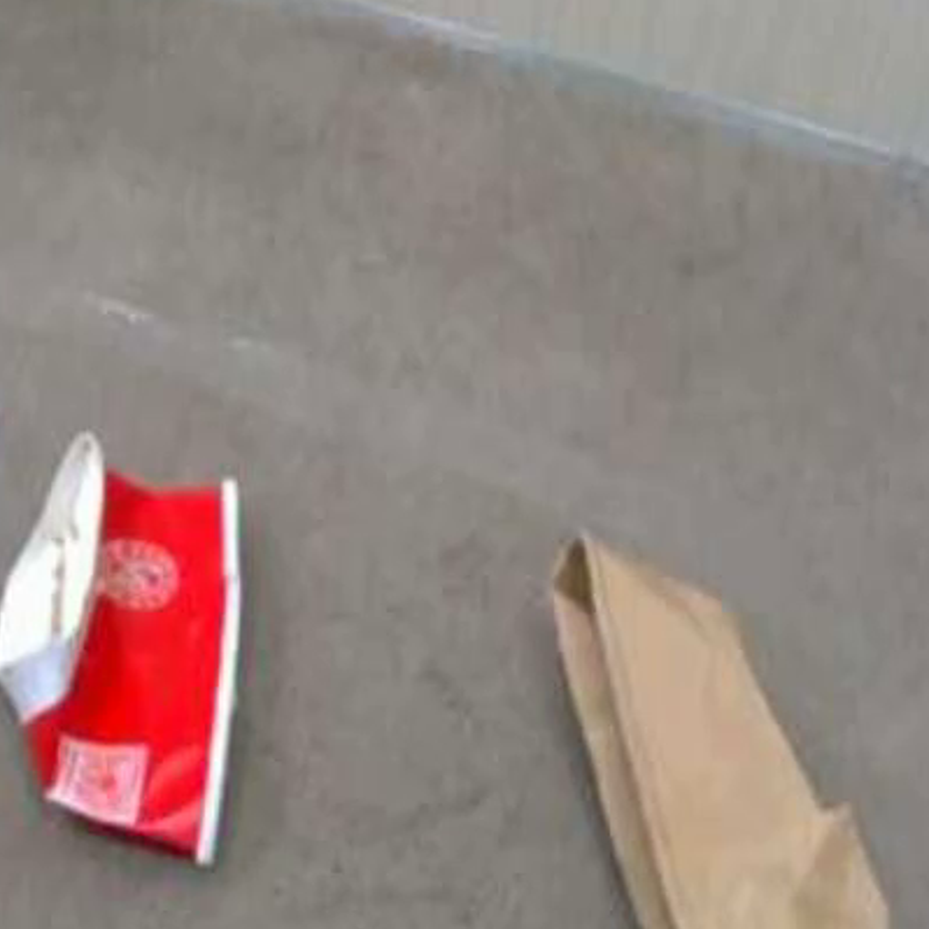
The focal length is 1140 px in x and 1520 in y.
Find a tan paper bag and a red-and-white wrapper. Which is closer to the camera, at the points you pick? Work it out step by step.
Tan paper bag: pixel (762, 916), depth ≈ 41.6 cm
Red-and-white wrapper: pixel (119, 613), depth ≈ 50.3 cm
Comparison: 41.6 < 50.3
Closer: tan paper bag
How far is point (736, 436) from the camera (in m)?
0.685
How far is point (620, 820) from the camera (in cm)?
46.2
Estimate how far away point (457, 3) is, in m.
0.982
